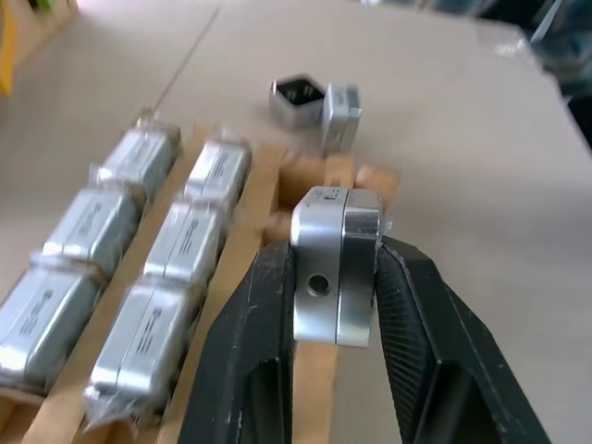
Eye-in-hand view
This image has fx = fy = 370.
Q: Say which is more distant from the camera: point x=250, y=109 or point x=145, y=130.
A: Point x=250, y=109 is the more distant one.
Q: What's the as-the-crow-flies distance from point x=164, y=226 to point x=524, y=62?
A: It comes to 46.2 centimeters.
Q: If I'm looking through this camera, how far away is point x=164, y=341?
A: 13.6 centimeters.
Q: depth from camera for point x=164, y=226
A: The camera is 16.9 centimeters from point x=164, y=226.
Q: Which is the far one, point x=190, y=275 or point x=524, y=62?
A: Point x=524, y=62 is the farther one.
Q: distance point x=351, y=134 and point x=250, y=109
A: Best guess: 9.1 centimeters.
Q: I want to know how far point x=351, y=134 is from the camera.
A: Point x=351, y=134 sits about 27.1 centimeters away.
